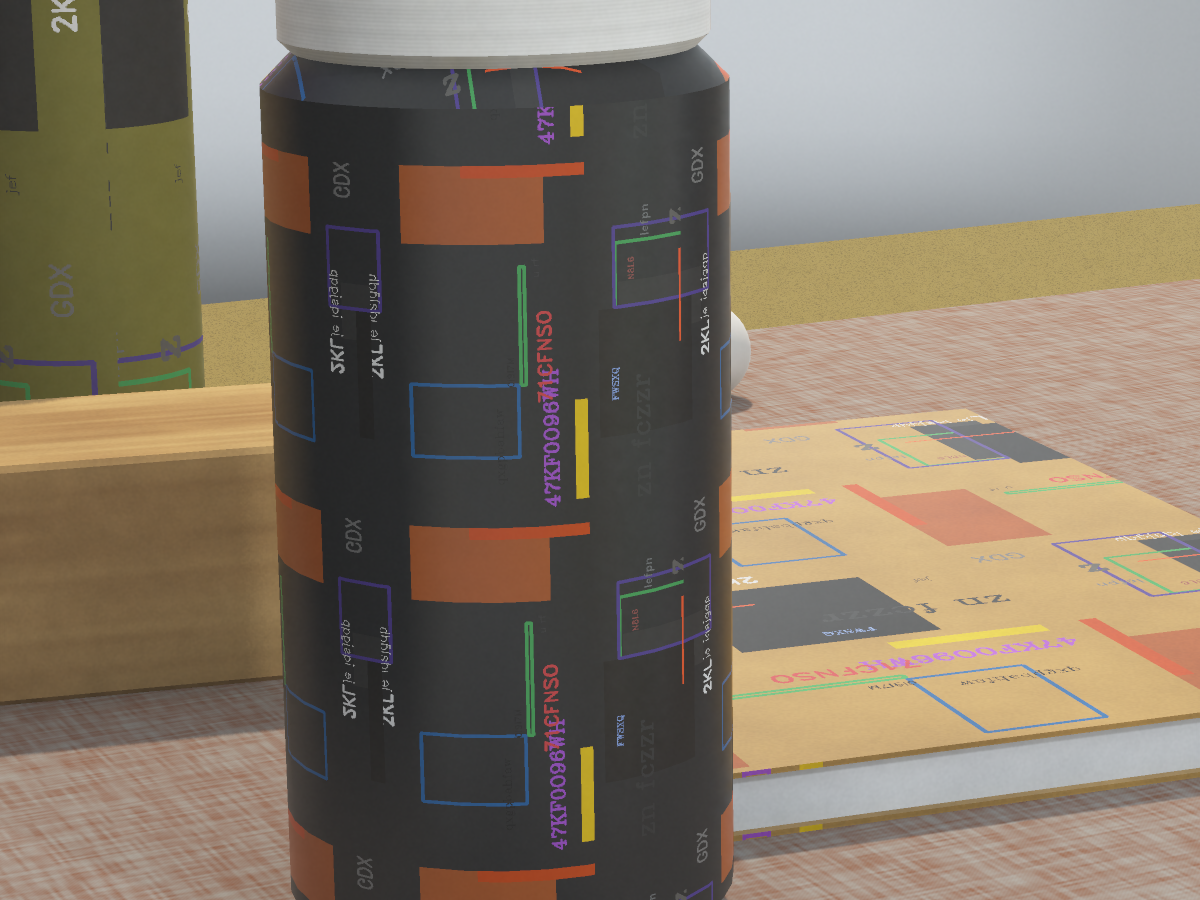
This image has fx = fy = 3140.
Operator: I'm trying to figure out if the point at (181, 792) or the point at (559, 734) is closer to the camera. Which?
Robot: point at (559, 734)
Operator: Between the point at (5, 412) and the point at (517, 574), what's the distance (cm)? A rough figure will do. Number only.
Robot: 22
Operator: How far off is the point at (737, 268) from whoever took this picture (cm)? A rough figure will do. Number only.
Robot: 552
Operator: Checking: how far is the point at (737, 268) from the point at (181, 792) (cm)? A rough figure will do. Number only.
Robot: 499
Operator: Depth of the point at (5, 412) from the viewer (cm)? A rough figure will do. Number only.
Robot: 64
Operator: Judging from the image, how far is the point at (426, 750) from the point at (559, 734) (cm)? A rough figure will do. Number only.
Robot: 2
Operator: Range to the point at (517, 574) (cm)? A rough figure will do. Number only.
Robot: 45
Operator: What is the depth value of the point at (426, 750) (cm)? A rough figure will do. Number only.
Robot: 46
